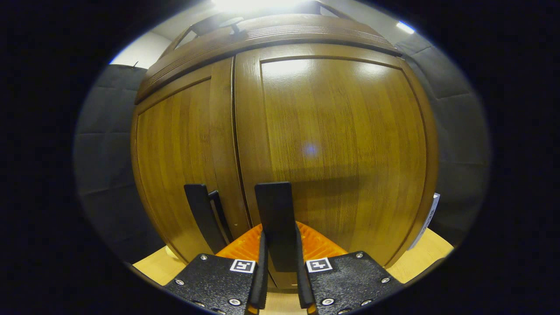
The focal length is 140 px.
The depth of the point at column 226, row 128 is 14.7 cm.
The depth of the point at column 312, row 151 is 14.2 cm.
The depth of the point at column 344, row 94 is 13.2 cm.
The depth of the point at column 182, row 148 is 15.6 cm.
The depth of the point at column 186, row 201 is 16.3 cm.
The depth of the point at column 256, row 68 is 13.7 cm.
